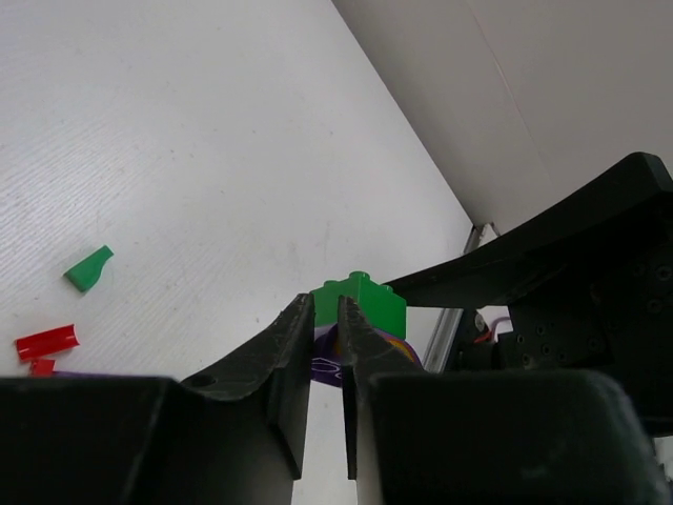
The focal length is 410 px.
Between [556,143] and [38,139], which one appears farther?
[556,143]

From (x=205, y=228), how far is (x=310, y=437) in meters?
0.235

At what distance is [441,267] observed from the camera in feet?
0.601

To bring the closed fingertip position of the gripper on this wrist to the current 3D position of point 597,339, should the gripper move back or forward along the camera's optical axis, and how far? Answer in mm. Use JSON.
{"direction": "forward", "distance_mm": 19}

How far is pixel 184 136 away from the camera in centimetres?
38.8

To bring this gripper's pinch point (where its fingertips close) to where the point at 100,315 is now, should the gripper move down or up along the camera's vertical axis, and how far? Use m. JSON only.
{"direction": "down", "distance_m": 0.027}

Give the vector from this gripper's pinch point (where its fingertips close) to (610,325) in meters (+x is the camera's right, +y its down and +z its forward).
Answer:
(0.115, 0.011, 0.015)

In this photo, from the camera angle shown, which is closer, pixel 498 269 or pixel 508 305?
pixel 498 269

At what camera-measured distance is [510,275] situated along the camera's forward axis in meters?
0.180

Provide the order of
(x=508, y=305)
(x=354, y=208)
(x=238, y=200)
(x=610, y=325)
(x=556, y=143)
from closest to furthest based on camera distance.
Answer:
1. (x=610, y=325)
2. (x=508, y=305)
3. (x=238, y=200)
4. (x=354, y=208)
5. (x=556, y=143)

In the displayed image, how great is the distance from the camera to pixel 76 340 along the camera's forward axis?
0.282m

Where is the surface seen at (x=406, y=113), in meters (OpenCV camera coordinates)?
(0.118, -0.256, 0.724)

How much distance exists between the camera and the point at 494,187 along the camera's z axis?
2.470ft

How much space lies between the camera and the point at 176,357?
0.342 meters

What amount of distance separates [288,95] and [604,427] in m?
0.517

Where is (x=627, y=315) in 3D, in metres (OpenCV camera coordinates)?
(0.112, 0.022, 0.158)

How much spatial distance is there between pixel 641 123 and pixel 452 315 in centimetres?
38.6

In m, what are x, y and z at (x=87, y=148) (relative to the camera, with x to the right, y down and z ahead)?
(-0.202, -0.088, 0.327)

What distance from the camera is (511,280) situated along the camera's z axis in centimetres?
18.6

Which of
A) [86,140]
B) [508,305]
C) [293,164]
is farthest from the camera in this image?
[293,164]

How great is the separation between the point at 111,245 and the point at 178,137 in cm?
12.3

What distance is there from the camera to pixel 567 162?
2.190ft

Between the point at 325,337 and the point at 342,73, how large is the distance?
52.6 centimetres

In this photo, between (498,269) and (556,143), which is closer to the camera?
(498,269)

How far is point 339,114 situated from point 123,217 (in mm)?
325

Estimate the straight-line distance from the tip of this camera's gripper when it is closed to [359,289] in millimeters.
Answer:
18

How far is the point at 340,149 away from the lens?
54.3 centimetres
